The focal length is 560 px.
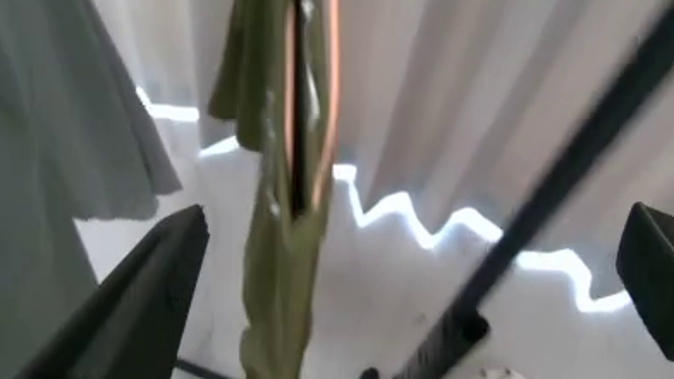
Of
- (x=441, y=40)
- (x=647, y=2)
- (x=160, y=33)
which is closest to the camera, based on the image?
(x=647, y=2)

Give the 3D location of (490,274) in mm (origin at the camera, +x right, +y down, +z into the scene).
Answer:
(115, 63, 405)

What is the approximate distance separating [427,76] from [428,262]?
0.48m

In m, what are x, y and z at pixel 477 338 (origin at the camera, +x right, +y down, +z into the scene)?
(0.116, 0.123, 0.445)

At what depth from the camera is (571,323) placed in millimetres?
1305

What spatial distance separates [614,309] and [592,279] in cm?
9.3

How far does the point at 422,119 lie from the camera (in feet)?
3.78

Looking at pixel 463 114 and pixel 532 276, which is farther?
pixel 532 276

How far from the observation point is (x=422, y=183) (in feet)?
4.26

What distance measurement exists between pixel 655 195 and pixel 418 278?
54.0 centimetres

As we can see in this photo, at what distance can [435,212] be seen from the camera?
1358 mm

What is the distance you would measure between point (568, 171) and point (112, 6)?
1174mm

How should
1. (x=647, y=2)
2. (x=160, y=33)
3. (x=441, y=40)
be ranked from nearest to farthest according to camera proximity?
1. (x=647, y=2)
2. (x=441, y=40)
3. (x=160, y=33)

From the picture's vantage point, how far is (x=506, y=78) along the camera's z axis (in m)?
1.00

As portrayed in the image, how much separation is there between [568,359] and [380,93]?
0.75 m

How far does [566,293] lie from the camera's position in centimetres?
135.0

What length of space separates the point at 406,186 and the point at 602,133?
104.8 cm

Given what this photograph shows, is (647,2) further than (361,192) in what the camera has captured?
No

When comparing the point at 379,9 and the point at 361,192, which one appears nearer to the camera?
the point at 379,9

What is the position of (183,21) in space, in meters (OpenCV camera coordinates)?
(-0.314, -0.344, 1.199)

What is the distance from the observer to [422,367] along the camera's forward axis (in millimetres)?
533

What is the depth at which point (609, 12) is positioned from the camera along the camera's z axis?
839 mm

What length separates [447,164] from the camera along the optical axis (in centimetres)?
121.9
